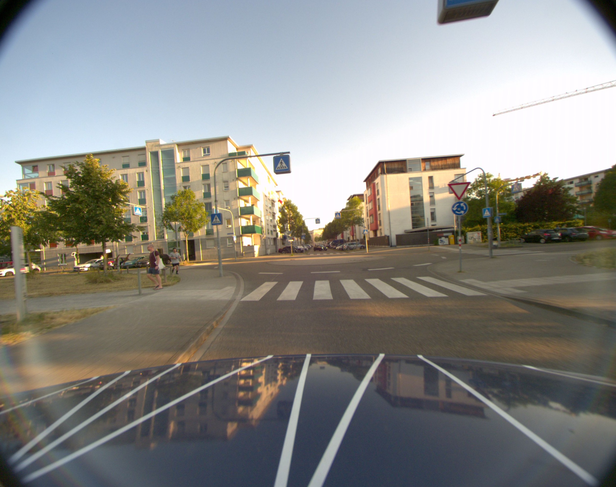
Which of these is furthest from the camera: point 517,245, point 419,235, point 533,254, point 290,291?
point 419,235

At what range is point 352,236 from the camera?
69327mm

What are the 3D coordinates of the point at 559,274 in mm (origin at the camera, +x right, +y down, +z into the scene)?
(8942, 1019, 7718)

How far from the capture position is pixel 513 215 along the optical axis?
3134 centimetres

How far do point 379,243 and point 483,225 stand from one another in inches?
615

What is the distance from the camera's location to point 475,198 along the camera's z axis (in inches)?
918

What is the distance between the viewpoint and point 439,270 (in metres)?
11.0

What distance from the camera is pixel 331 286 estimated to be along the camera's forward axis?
8.42 m

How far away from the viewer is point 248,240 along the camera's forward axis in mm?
34560

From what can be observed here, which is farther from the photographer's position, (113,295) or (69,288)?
(69,288)

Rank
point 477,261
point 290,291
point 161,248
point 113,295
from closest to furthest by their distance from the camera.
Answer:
1. point 290,291
2. point 113,295
3. point 477,261
4. point 161,248

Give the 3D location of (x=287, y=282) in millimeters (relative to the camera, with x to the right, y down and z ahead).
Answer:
(-913, 1578, 9326)

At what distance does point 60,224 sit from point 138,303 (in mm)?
8615

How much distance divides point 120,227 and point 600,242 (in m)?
38.7

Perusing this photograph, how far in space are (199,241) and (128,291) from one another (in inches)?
1024

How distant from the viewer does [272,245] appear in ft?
151

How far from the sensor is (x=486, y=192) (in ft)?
75.3

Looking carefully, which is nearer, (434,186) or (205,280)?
(205,280)

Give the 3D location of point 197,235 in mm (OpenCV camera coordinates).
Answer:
(-17111, -1534, 33033)

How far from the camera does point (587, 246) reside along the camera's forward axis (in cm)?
1815

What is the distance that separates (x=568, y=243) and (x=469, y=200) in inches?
373

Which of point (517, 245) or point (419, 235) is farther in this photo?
point (419, 235)

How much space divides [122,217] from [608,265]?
70.1ft
